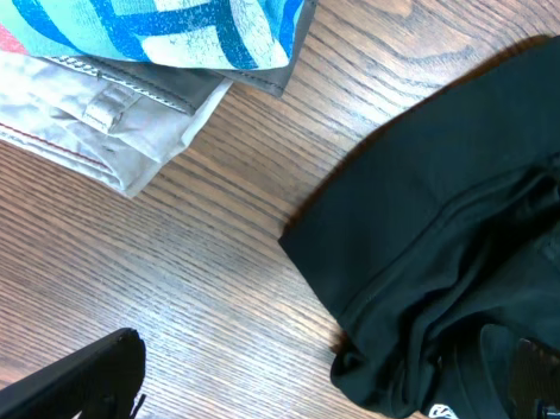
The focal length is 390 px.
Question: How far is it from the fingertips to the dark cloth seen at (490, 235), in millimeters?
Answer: 150

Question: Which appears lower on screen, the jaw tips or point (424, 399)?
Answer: point (424, 399)

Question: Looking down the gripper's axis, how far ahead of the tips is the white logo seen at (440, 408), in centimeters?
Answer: 7.2

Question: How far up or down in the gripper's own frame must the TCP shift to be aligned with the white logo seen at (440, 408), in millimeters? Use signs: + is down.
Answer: 117

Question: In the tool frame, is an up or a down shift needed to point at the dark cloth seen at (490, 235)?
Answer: down

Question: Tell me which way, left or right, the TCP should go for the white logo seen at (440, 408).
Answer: right

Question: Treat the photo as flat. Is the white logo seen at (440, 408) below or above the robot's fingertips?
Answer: below

